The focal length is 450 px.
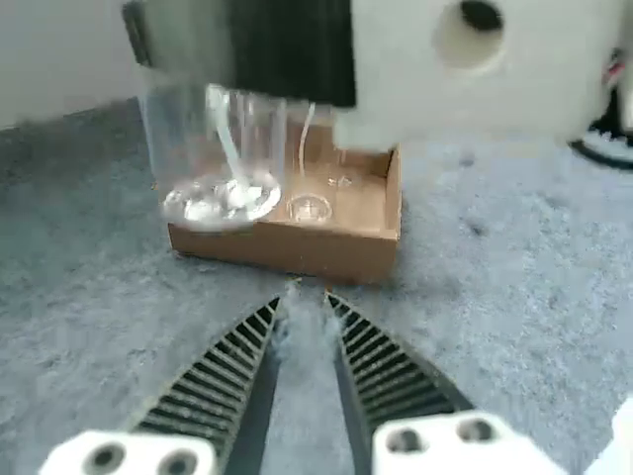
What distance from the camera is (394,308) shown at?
315 millimetres

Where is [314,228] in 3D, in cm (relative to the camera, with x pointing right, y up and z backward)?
(-0.1, 0.4, -29.6)

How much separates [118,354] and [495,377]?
225 millimetres

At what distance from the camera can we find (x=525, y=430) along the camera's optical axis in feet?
0.806

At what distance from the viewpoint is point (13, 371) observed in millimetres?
242

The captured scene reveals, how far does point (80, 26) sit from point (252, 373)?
495 mm

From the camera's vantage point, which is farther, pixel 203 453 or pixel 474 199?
pixel 474 199

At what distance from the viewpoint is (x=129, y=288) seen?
0.301 metres

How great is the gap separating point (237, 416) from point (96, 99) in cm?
52.2

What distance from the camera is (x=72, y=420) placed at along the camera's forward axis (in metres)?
0.224

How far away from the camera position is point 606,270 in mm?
376

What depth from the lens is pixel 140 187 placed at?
40.4 cm

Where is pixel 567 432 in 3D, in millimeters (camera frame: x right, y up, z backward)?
(139, -110, -248)

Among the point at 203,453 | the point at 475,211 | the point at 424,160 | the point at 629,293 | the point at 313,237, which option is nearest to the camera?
the point at 203,453

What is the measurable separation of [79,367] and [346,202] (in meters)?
0.248

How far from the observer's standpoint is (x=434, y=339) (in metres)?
0.295

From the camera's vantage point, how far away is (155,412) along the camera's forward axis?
0.089m

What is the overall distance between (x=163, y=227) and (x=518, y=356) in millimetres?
276

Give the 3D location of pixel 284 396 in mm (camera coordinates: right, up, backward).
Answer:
(-17, -90, -249)

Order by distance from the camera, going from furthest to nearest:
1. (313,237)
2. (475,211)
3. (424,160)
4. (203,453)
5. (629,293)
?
(424,160)
(475,211)
(629,293)
(313,237)
(203,453)

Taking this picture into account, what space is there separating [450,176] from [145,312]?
0.345 metres

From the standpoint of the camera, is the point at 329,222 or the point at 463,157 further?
the point at 463,157

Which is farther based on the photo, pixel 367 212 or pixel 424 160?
pixel 424 160
